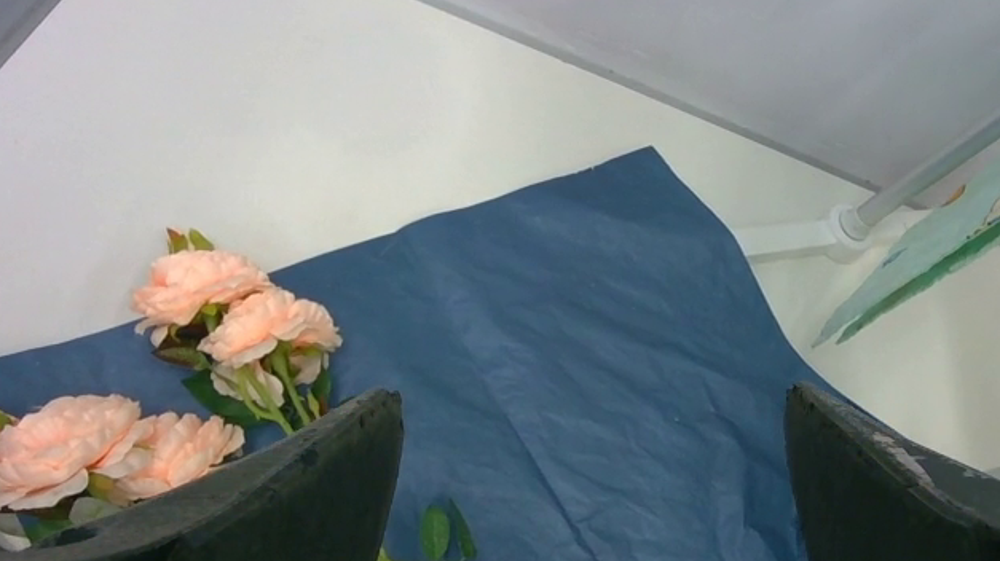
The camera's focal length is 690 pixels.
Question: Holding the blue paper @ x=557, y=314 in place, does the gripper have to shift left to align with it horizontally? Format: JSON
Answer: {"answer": true}

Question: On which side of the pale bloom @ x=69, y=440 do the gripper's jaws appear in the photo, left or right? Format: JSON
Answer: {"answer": "right"}

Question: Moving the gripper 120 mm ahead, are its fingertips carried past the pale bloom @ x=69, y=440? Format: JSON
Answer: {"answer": true}

